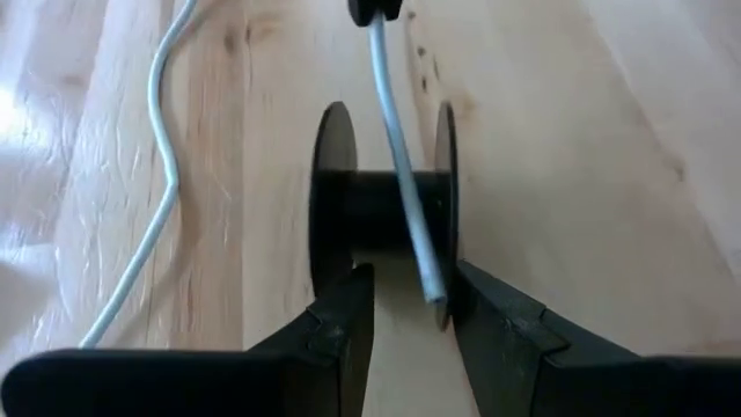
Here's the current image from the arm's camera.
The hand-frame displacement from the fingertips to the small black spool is 0.016 m left, 0.016 m up and 0.016 m forward.
